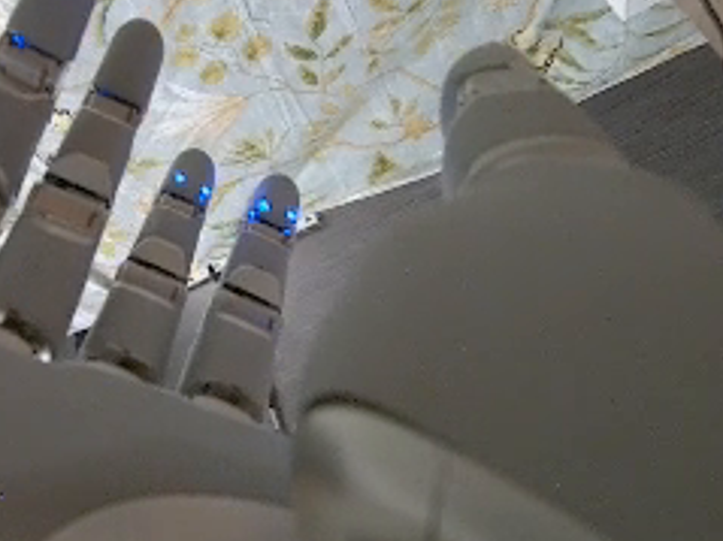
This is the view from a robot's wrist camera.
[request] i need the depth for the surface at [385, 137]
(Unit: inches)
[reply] Around 33.6 inches.
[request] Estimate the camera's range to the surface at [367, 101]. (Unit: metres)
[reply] Estimated at 0.774 metres.
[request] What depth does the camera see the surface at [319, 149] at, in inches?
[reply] Approximately 32.1 inches.
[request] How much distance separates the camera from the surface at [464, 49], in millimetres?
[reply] Around 773 millimetres.
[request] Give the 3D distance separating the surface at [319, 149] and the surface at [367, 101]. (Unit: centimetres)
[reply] I'd say 8.1 centimetres.
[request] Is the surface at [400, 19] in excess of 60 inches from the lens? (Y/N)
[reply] N
